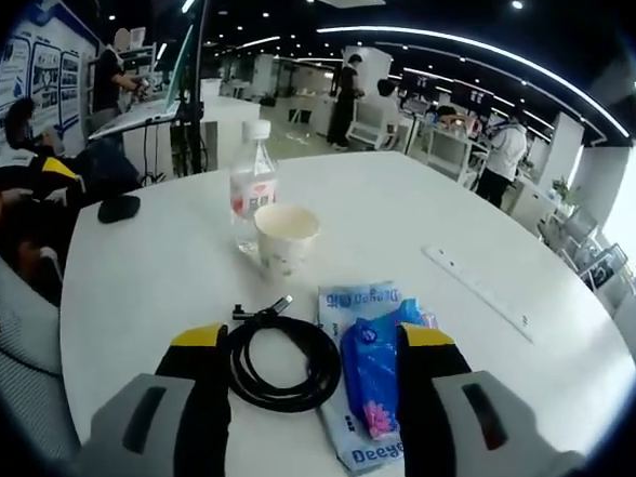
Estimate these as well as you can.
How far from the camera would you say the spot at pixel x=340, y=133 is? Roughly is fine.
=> ~3.20 m
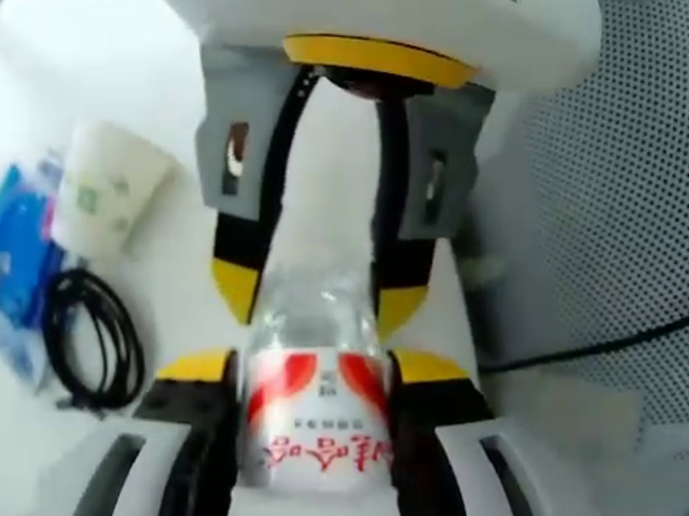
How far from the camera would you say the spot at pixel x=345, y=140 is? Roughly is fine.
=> ~0.19 m
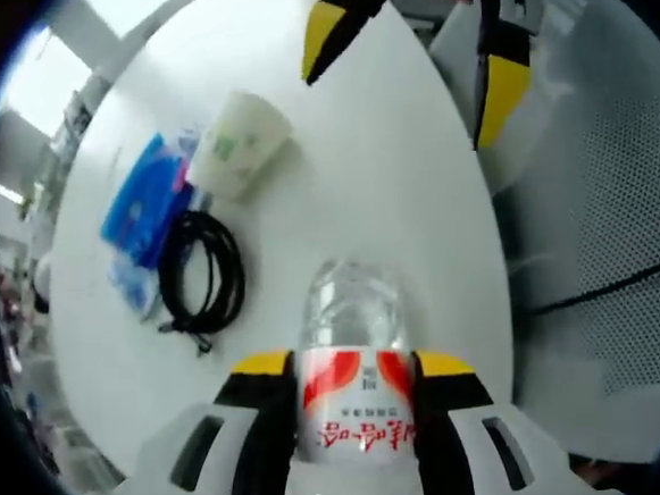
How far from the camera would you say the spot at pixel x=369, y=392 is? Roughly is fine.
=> ~0.08 m
